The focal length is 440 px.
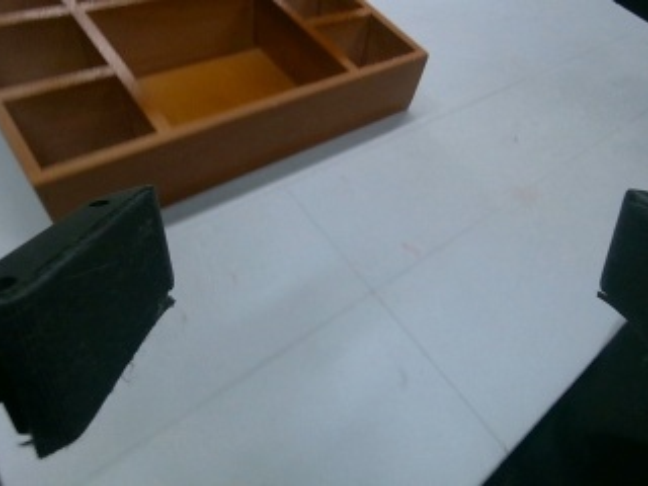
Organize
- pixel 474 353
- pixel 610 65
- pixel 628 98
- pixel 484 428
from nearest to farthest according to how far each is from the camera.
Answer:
pixel 484 428 < pixel 474 353 < pixel 628 98 < pixel 610 65

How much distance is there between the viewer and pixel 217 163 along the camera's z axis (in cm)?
26.5

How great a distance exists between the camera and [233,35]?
352 mm

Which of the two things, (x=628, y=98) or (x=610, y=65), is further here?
(x=610, y=65)

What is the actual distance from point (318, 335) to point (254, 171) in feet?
0.395

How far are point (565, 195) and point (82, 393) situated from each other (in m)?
0.345

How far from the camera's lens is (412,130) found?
339mm

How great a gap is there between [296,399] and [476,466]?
93mm

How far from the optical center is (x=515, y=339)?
24.8 cm

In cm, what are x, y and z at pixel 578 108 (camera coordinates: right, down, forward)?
(23.9, -12.7, 39.4)

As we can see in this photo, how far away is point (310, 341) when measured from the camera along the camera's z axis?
23.0cm

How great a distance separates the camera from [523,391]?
0.756ft

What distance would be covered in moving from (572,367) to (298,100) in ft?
0.736

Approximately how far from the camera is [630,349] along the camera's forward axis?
0.834ft

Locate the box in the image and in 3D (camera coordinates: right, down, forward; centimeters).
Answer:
(181, 92), at (-10.2, -10.8, 32.3)

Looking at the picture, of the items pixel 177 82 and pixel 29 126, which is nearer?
pixel 29 126

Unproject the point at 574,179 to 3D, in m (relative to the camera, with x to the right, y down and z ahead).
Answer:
(0.200, -0.051, 0.336)

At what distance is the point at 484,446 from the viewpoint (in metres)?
0.212
